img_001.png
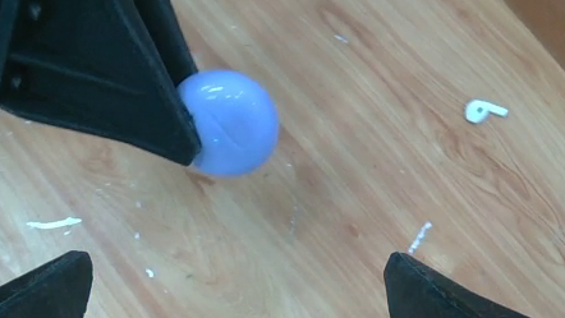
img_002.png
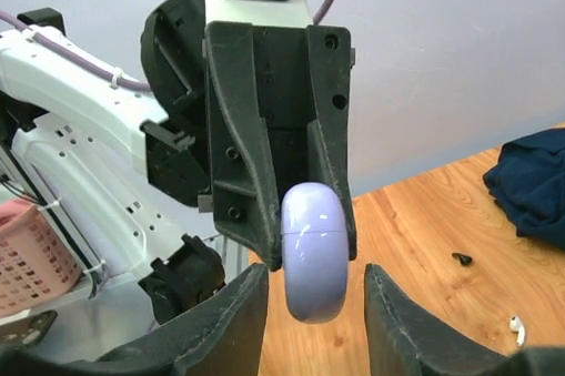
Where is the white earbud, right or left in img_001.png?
right
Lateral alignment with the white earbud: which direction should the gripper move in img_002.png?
right
